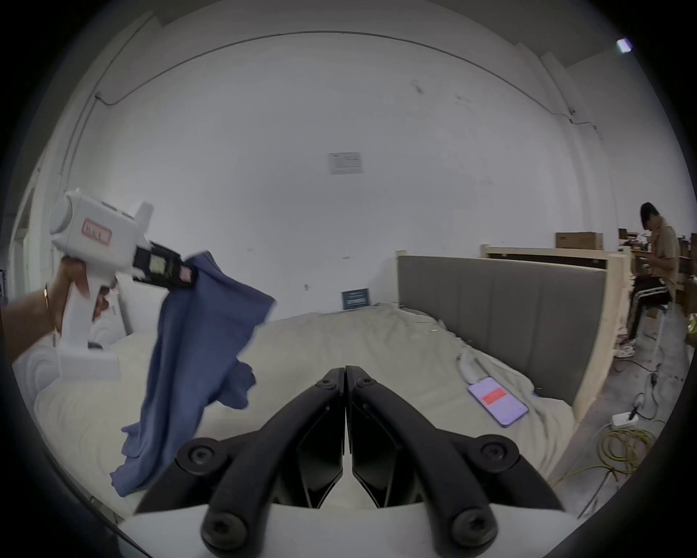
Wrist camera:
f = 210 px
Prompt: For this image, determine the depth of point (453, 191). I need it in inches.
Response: 54.9 in.

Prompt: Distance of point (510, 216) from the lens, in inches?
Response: 60.1 in.

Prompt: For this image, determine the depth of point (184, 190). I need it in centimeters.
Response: 106.2 cm.

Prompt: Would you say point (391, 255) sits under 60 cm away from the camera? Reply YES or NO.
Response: NO.

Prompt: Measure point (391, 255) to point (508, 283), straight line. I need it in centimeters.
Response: 95.3 cm.

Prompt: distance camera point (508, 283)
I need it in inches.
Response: 17.2 in.

